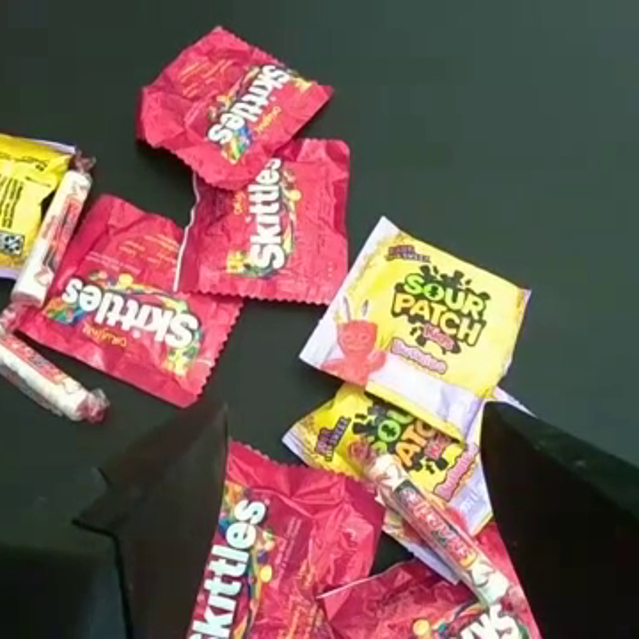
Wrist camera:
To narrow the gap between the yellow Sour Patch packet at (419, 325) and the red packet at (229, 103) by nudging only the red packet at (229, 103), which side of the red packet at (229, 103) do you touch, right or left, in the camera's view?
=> left
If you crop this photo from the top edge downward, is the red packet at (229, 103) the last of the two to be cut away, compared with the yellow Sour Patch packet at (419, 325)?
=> no
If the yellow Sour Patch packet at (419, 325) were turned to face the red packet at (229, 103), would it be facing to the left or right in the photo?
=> left
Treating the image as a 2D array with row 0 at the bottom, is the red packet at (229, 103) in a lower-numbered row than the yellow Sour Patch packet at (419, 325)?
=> no
